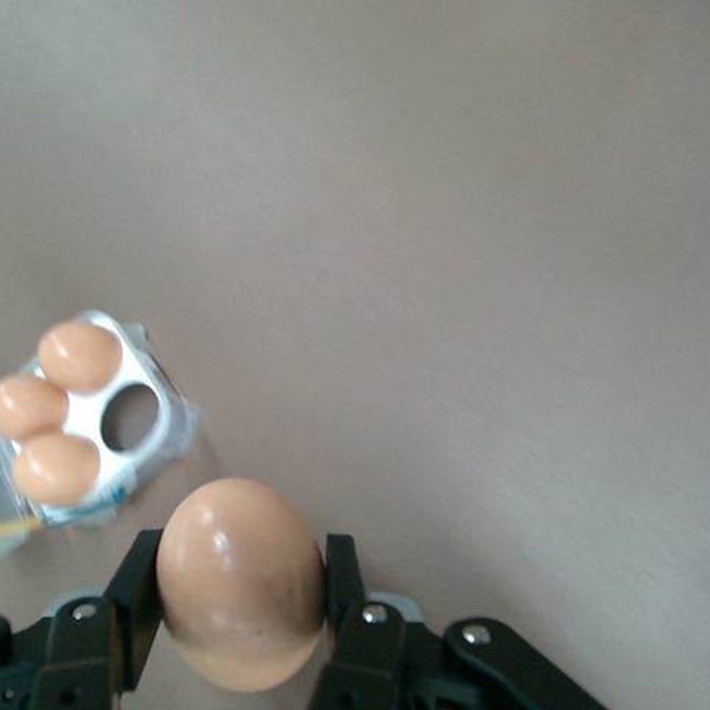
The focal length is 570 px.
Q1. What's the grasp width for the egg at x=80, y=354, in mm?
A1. 44 mm

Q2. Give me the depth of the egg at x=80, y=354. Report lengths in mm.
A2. Somewhere near 313 mm.

